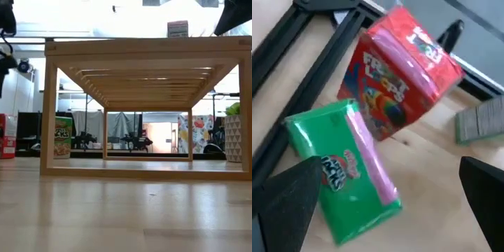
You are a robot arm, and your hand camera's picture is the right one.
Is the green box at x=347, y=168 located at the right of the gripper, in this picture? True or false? false
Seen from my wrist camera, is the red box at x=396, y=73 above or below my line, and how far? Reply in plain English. Looks like 3.7 cm up.
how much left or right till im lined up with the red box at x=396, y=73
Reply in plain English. 0.6 cm right, approximately.
